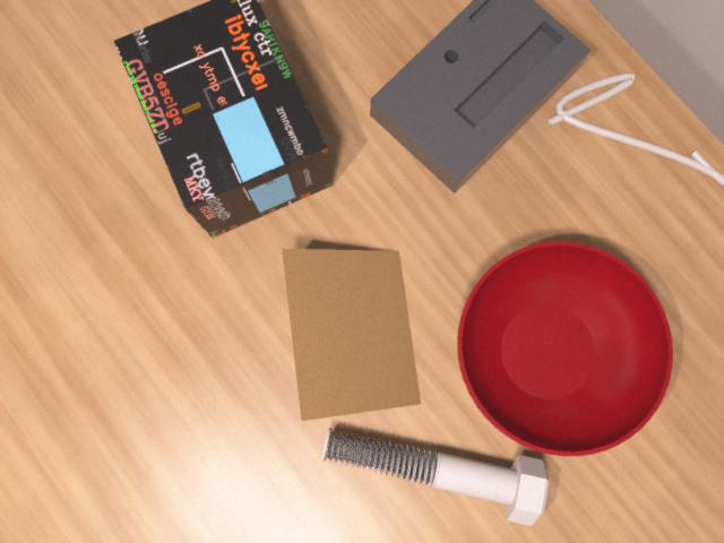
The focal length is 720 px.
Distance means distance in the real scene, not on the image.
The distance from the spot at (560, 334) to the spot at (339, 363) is 0.134 m.
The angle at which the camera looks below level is 80 degrees.
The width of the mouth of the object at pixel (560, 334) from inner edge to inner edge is 0.111 m.
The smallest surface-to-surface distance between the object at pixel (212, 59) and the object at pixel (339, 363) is 0.035 m.
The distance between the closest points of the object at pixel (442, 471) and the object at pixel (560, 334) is 0.011 m.
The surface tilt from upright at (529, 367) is 90 degrees.
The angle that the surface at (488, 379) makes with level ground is 40 degrees.
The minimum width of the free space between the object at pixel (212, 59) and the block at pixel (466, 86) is 0.040 m.
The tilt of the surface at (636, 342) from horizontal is 49 degrees.
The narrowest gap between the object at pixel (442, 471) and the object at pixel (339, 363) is 0.006 m.
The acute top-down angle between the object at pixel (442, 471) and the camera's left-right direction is 13 degrees.
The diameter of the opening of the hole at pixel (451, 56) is 0.009 m.
